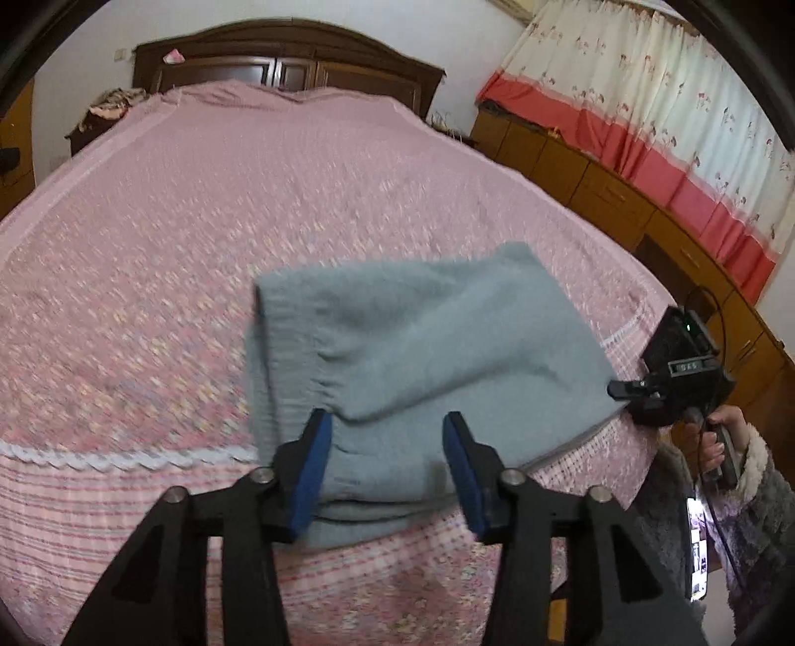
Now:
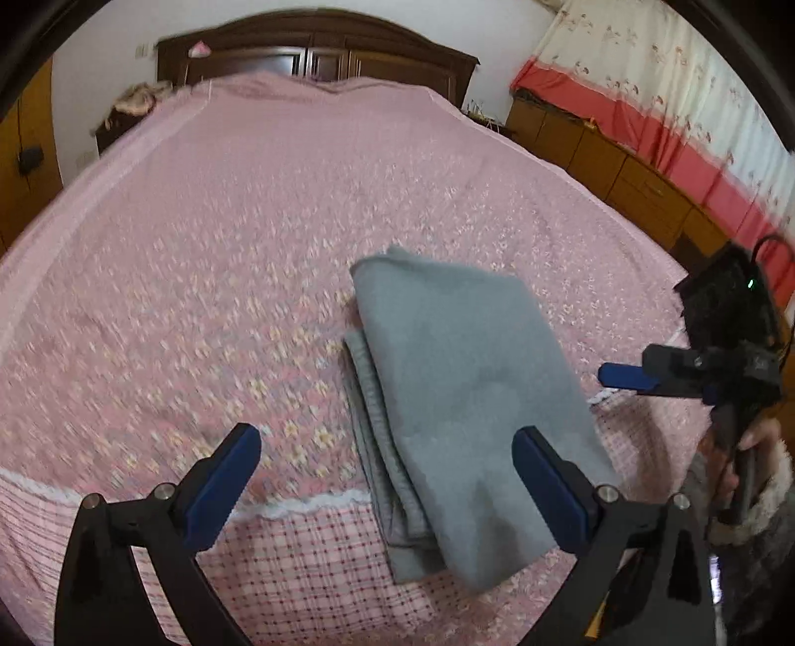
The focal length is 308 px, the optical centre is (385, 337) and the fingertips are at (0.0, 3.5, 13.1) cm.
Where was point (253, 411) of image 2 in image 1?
[150, 366]
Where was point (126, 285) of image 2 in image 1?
[71, 266]
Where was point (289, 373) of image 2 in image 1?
[187, 334]
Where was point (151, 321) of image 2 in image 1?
[85, 295]
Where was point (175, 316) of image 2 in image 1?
[104, 290]
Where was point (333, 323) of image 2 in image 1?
[239, 291]
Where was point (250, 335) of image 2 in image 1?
[162, 302]
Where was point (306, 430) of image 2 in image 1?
[193, 384]
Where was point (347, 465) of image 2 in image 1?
[229, 421]
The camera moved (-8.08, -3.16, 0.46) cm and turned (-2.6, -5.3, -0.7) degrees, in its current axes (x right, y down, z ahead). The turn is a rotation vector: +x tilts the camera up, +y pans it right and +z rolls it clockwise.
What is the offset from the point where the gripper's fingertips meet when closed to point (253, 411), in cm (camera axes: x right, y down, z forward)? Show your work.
Match in image 1: (150, 366)
Lens distortion: too large to triangulate
Depth by eye: about 15.9 cm
Right of the camera: about -7.5 cm
Down from the camera: about 4.1 cm
Offset = (right, down, depth) - fingertips = (-7.5, 4.1, 15.9) - (0.0, 3.5, 13.1) = (-7.5, 0.6, 2.8) cm
Between the fingers? no
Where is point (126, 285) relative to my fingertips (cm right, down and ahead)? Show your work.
Match in image 1: (71, 266)
Lens distortion: too large to triangulate
Depth by eye: about 19.3 cm
Right of the camera: about -22.4 cm
Down from the camera: about -4.5 cm
Offset = (right, down, depth) - fingertips = (-22.4, -4.5, 19.3) - (0.0, 3.5, 13.1) = (-22.4, -8.0, 6.2) cm
Between the fingers? no
